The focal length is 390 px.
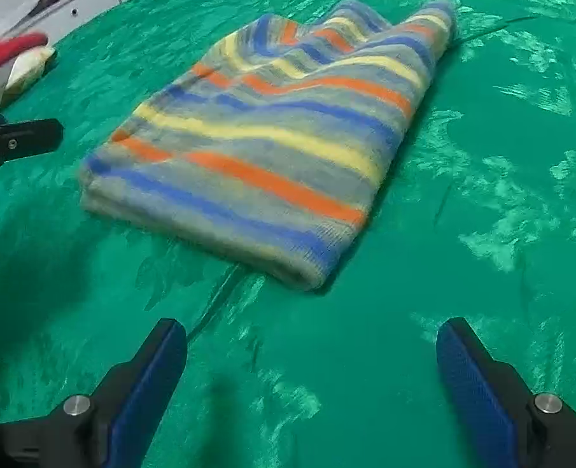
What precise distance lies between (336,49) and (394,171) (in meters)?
0.138

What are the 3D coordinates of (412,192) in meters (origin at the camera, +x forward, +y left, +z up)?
(0.179, -0.059, 0.019)

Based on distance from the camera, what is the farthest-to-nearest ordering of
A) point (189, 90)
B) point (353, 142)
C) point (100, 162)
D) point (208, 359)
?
point (189, 90), point (100, 162), point (353, 142), point (208, 359)

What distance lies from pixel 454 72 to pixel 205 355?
0.236m

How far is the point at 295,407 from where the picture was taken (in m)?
0.129

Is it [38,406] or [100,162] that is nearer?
[38,406]

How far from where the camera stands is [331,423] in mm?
122

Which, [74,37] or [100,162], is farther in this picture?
[74,37]

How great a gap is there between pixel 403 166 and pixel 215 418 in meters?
0.145

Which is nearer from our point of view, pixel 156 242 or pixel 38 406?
pixel 38 406

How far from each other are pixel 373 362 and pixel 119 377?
3.38 inches

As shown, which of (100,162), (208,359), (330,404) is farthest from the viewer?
(100,162)

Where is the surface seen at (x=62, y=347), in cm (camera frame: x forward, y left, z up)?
(17.0, 11.4, -5.8)

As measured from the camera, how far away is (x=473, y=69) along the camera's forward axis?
0.240 metres

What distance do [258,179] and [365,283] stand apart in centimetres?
7.2

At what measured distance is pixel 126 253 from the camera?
7.93 inches

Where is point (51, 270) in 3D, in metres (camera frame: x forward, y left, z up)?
(0.211, 0.145, -0.023)

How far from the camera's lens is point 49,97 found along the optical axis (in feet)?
1.486

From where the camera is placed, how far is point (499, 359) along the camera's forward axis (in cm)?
11.9

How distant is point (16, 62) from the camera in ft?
1.770

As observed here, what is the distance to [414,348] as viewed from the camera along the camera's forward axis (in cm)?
13.1

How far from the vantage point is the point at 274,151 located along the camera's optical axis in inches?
7.58

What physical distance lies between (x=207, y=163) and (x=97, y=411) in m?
0.151
